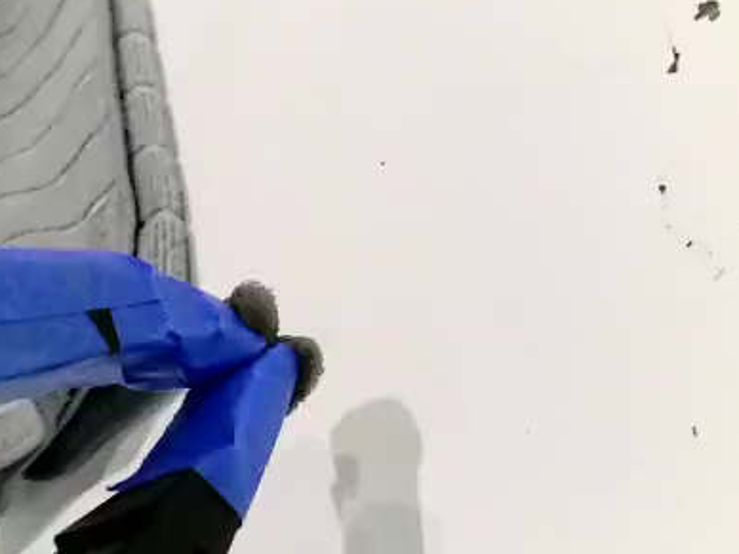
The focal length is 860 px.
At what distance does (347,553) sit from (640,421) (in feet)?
0.191

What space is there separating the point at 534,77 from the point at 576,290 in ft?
0.136

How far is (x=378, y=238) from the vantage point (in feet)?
0.553

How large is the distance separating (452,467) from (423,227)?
0.148 feet

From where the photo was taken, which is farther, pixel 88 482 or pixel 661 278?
pixel 88 482

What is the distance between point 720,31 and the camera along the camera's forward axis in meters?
0.129

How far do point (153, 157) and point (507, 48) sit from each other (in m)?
0.113

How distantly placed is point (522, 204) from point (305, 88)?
7.4cm

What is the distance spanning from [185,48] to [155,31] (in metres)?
0.024

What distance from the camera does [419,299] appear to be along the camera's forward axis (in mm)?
156

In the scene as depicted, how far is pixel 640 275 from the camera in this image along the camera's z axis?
0.127m

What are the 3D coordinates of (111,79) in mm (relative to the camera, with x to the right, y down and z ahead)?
(-78, -60, 259)

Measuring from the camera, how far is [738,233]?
0.388 feet

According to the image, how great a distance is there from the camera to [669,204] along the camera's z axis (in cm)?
12.7

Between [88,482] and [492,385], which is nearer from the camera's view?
[492,385]

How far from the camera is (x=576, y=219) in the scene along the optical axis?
137mm

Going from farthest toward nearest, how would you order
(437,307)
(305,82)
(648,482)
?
1. (305,82)
2. (437,307)
3. (648,482)

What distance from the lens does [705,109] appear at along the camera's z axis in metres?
0.127

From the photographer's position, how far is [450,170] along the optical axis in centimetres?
16.0

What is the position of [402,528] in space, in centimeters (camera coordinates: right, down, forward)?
(0.6, 4.2, 14.4)

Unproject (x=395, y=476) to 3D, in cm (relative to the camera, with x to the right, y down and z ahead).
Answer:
(0.4, 3.4, 14.8)

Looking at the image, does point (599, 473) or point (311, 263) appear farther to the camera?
point (311, 263)

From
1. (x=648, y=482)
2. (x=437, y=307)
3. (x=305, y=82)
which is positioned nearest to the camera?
(x=648, y=482)
